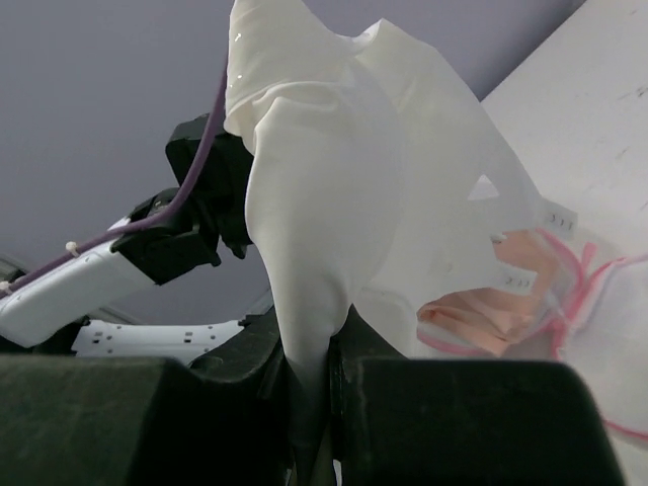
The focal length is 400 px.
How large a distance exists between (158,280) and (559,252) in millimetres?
422

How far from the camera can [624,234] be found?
0.411 metres

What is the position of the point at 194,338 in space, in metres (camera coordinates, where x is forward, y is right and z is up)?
(0.482, -0.167, -0.119)

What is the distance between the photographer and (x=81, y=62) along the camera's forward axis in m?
0.552

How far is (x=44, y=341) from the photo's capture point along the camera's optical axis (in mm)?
420

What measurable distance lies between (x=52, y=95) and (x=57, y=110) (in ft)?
0.068

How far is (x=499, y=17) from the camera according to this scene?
2.309 ft

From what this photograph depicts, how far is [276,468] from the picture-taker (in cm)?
7.3

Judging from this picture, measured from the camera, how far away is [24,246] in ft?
2.104

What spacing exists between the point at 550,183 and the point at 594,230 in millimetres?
99

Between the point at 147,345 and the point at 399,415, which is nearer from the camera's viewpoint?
the point at 399,415

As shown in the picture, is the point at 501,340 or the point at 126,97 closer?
the point at 501,340

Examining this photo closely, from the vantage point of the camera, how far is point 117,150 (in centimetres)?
61.8

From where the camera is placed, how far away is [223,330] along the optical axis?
499 mm

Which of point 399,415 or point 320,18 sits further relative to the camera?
point 320,18

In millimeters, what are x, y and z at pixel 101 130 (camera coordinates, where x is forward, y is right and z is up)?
(598, -349, 168)

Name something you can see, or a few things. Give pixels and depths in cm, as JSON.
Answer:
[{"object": "bra", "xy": [334, 182], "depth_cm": 10.6}, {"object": "pinkish bag", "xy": [486, 309], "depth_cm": 40.9}]

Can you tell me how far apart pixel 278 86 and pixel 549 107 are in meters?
0.614
